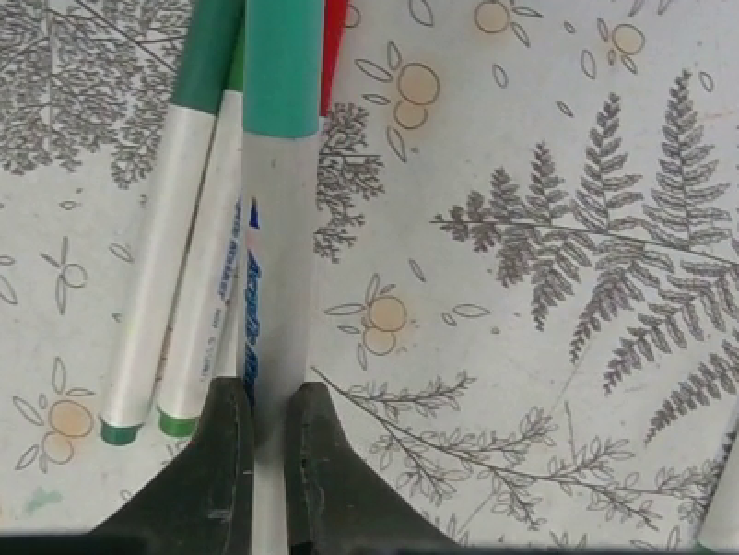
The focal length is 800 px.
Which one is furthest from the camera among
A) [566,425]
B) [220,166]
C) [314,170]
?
[566,425]

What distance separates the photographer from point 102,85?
0.669 feet

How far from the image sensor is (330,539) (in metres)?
0.076

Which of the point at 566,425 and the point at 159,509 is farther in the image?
the point at 566,425

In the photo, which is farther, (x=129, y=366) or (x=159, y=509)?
(x=129, y=366)

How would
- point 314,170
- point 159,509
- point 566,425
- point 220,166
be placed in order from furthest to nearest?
point 566,425, point 220,166, point 314,170, point 159,509

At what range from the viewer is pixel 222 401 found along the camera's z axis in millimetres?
125

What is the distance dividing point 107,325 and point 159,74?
0.069m

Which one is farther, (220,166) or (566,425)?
(566,425)

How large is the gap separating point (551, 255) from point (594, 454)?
5.6 centimetres

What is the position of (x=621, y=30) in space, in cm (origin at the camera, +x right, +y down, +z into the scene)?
(6.1, -6.1, 20.6)

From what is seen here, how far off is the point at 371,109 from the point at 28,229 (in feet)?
0.321

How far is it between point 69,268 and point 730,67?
17.8 centimetres

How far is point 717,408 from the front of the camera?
22.2 centimetres

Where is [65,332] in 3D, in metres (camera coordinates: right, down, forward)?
(-0.085, 0.015, 0.214)

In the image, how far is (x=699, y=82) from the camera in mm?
208

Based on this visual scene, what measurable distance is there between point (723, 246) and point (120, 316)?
160mm

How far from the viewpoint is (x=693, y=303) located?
0.713ft

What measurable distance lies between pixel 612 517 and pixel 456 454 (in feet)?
0.153

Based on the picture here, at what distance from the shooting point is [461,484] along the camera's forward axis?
0.224 meters

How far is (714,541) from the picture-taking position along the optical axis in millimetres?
224

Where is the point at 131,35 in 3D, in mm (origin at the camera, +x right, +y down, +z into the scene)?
(-62, -63, 202)

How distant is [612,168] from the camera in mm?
211
